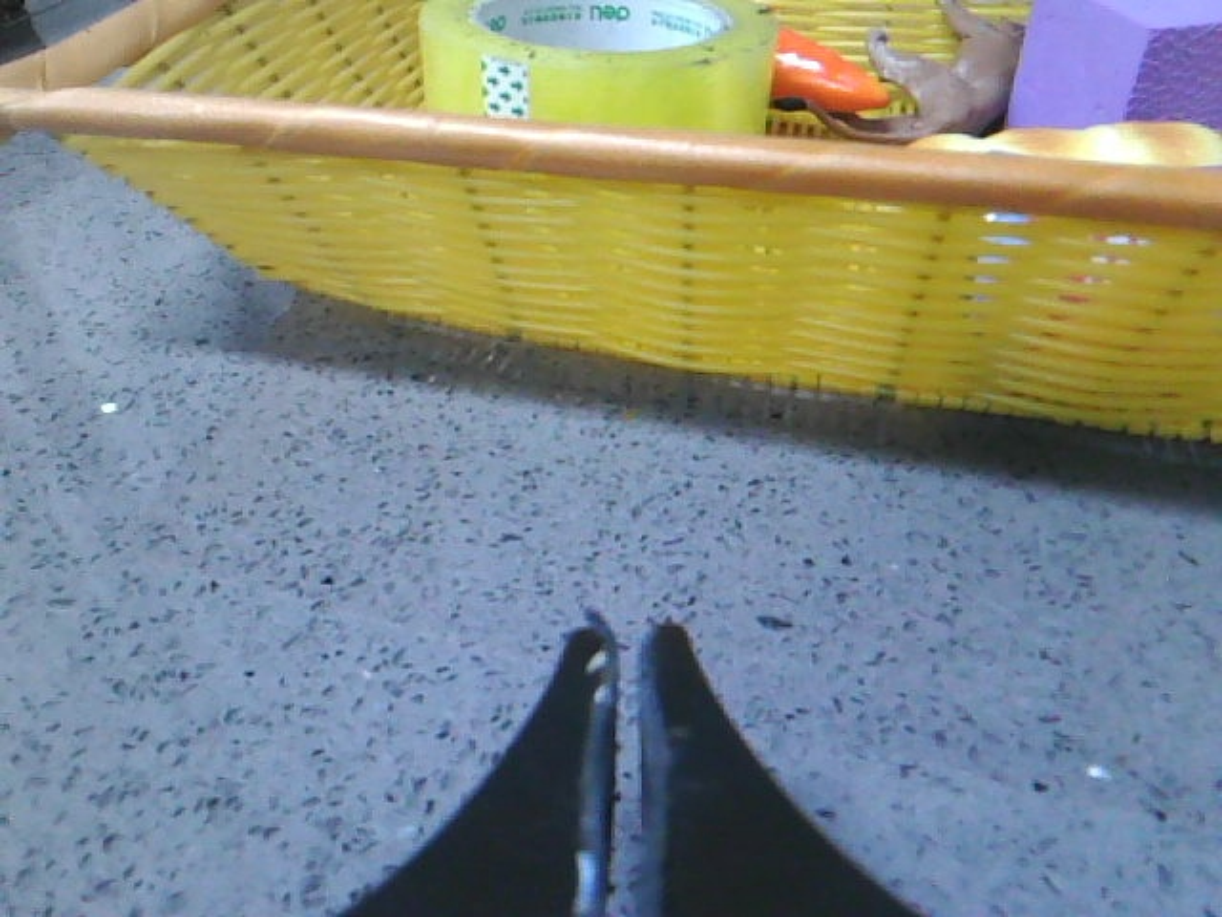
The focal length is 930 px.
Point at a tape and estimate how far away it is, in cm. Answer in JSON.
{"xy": [617, 62], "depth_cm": 25.3}
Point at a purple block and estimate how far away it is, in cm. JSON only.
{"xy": [1104, 62], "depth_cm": 28.3}
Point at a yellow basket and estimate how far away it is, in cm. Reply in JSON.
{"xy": [1037, 287], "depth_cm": 17.4}
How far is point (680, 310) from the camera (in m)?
0.21
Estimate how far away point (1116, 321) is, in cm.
17.8
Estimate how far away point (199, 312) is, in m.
0.26
